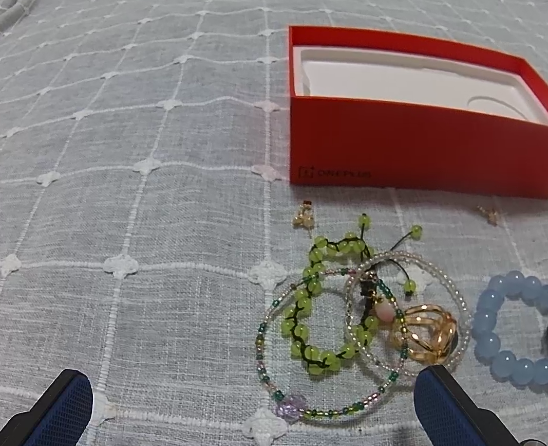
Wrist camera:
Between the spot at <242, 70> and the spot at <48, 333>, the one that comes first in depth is the spot at <48, 333>.
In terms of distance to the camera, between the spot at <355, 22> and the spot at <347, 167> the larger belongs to the spot at <355, 22>.
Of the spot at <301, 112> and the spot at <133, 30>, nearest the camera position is the spot at <301, 112>.
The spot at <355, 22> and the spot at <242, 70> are 15.9 centimeters apart.
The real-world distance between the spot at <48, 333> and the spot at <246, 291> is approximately 9.4 centimeters.
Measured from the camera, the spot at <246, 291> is 16.0 centimeters away.
